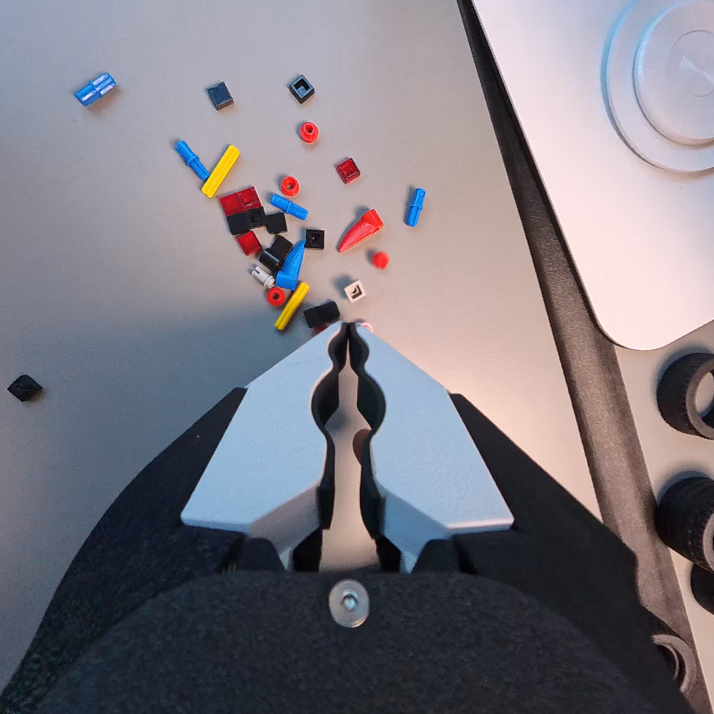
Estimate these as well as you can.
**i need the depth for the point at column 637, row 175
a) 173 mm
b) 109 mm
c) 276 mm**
a)

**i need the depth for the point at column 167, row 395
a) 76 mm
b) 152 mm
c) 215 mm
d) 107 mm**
b)

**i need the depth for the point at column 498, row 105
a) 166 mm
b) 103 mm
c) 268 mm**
a)

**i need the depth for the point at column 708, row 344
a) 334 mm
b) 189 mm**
b)

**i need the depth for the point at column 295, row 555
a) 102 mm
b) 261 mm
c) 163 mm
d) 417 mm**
c)

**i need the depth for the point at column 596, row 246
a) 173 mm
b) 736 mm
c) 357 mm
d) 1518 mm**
a)

